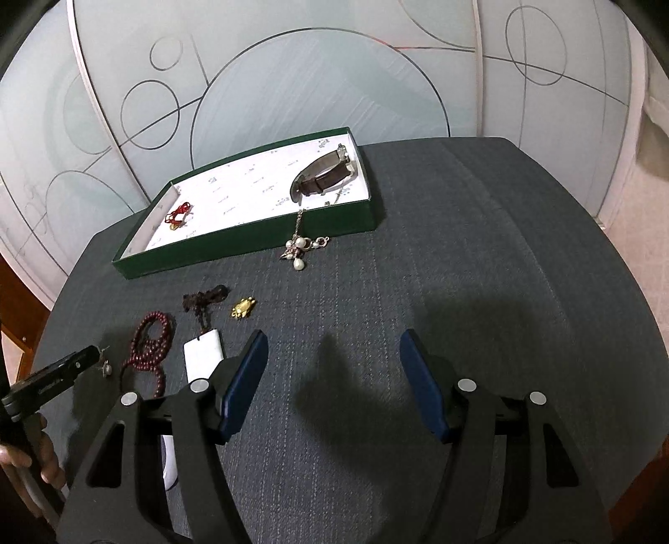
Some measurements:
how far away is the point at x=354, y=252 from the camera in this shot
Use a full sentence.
From the lens, the point at x=354, y=252 is about 22.0 cm away.
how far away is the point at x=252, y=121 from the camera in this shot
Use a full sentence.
From the lens, the point at x=252, y=121 is about 37.8 cm away.
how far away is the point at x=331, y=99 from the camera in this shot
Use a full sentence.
From the lens, the point at x=331, y=99 is about 35.8 cm away.
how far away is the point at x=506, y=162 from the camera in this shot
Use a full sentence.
From the lens, the point at x=506, y=162 is about 28.8 cm away.
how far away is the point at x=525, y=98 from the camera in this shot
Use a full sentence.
From the lens, the point at x=525, y=98 is about 33.6 cm away.
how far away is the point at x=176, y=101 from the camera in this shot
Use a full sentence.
From the lens, the point at x=176, y=101 is about 32.1 cm away.
